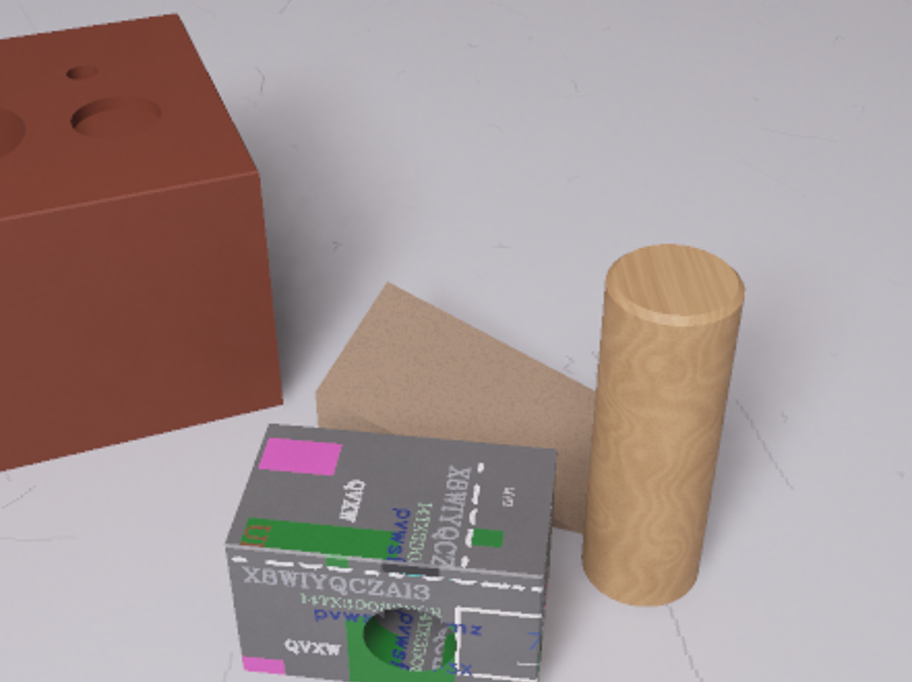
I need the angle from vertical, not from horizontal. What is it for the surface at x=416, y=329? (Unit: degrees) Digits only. 69
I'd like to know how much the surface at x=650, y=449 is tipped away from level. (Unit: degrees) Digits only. 90
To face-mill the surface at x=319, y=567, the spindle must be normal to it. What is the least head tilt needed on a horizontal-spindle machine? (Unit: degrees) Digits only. 1
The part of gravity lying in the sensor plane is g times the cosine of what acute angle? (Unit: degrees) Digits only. 38
